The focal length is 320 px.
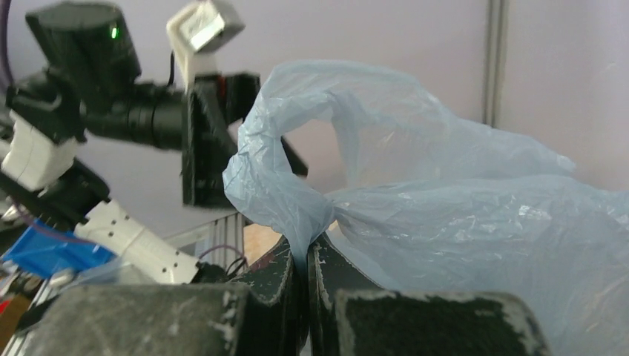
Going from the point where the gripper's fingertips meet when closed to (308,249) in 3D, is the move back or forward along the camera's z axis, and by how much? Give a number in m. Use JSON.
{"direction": "back", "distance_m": 0.041}

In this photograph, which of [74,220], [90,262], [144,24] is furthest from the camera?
[90,262]

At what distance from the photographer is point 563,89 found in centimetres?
62.2

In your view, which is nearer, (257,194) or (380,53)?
(257,194)

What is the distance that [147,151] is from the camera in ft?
2.405

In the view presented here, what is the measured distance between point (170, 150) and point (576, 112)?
72.0cm

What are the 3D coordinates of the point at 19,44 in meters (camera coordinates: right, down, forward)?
(-0.531, -0.244, 0.572)

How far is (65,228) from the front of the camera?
1.560ft

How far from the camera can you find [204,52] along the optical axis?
25.9 centimetres

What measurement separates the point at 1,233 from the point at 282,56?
4.110 ft

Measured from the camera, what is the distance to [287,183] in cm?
11.2

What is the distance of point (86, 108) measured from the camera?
0.922ft

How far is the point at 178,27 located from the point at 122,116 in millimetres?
94

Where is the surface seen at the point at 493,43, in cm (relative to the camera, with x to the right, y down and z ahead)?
(41.4, -31.6, 73.4)

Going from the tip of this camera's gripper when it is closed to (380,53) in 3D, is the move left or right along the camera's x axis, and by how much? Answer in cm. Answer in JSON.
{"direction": "right", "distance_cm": 14.9}

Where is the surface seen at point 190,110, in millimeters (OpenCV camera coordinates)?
(-93, -52, 238)

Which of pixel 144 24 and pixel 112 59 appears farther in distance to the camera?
pixel 144 24

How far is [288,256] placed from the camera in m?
0.098

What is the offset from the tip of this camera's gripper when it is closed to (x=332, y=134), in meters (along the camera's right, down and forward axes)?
(0.049, -0.134, 0.654)

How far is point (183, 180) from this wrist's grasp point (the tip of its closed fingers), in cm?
14.3

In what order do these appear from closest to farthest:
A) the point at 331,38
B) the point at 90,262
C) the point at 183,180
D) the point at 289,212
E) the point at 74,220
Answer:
1. the point at 289,212
2. the point at 183,180
3. the point at 74,220
4. the point at 331,38
5. the point at 90,262

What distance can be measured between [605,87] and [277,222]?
2.258 ft

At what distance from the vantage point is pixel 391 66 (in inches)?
28.81

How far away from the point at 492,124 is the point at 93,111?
2.961ft

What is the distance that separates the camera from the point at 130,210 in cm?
81.5

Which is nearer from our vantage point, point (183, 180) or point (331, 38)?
point (183, 180)

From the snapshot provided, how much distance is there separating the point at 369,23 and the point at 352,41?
48 millimetres
